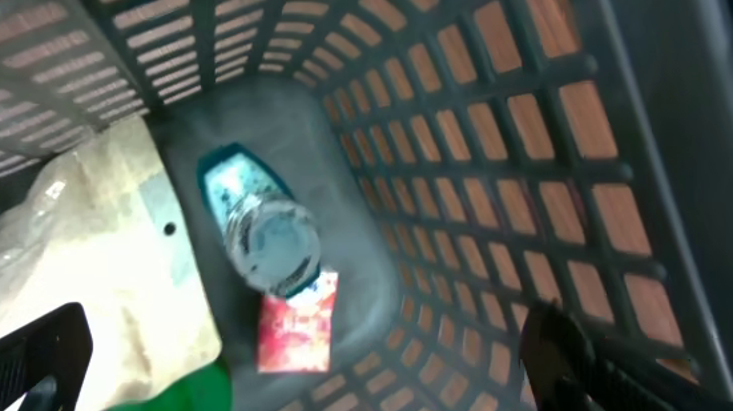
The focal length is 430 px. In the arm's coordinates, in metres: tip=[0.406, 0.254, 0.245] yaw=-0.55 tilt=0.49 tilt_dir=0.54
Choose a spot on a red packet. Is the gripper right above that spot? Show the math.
Red packet: pixel (297, 323)
Going straight down, the gripper lands at: (263, 263)
Offset right in the image ≈ 0.043 m
Offset up in the image ≈ -0.074 m
Image right, in the arm's axes = (cos(yaw), sin(yaw)) = (cos(-0.55), sin(-0.55)) = (0.853, -0.523)
Image up, in the arm's axes = (-sin(yaw), cos(yaw)) = (0.523, 0.853)
Move = offset right × image right + offset up × image up = 0.043 × (0.853, -0.523) + (-0.074) × (0.523, 0.853) = (-0.002, -0.086) m
New position = tip + move = (0.406, 0.254) + (-0.002, -0.086) = (0.404, 0.168) m
Distance to move = √((-0.002)² + (-0.086)²) = 0.086 m
Lined up (within 0.02 m)? 0.086 ≥ 0.02, so no
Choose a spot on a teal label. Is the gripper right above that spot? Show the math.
Teal label: pixel (238, 178)
Going straight down, the gripper lands at: (263, 263)
Offset right in the image ≈ -0.006 m
Offset up in the image ≈ 0.030 m
Image right, in the arm's axes = (cos(yaw), sin(yaw)) = (cos(-0.55), sin(-0.55)) = (0.853, -0.523)
Image up, in the arm's axes = (-sin(yaw), cos(yaw)) = (0.523, 0.853)
Move = offset right × image right + offset up × image up = -0.006 × (0.853, -0.523) + 0.030 × (0.523, 0.853) = (0.011, 0.029) m
New position = tip + move = (0.406, 0.254) + (0.011, 0.029) = (0.417, 0.283) m
Distance to move = √(0.011² + 0.029²) = 0.031 m
Lined up (within 0.02 m)? 0.031 ≥ 0.02, so no
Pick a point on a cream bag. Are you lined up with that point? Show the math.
Cream bag: pixel (56, 281)
Going straight down, the gripper lands at: (263, 263)
Offset right in the image ≈ -0.097 m
Offset up in the image ≈ -0.027 m
Image right, in the arm's axes = (cos(yaw), sin(yaw)) = (cos(-0.55), sin(-0.55)) = (0.853, -0.523)
Image up, in the arm's axes = (-sin(yaw), cos(yaw)) = (0.523, 0.853)
Move = offset right × image right + offset up × image up = -0.097 × (0.853, -0.523) + (-0.027) × (0.523, 0.853) = (-0.097, 0.028) m
New position = tip + move = (0.406, 0.254) + (-0.097, 0.028) = (0.309, 0.282) m
Distance to move = √((-0.097)² + 0.028²) = 0.101 m
Lined up (within 0.02 m)? 0.101 ≥ 0.02, so no
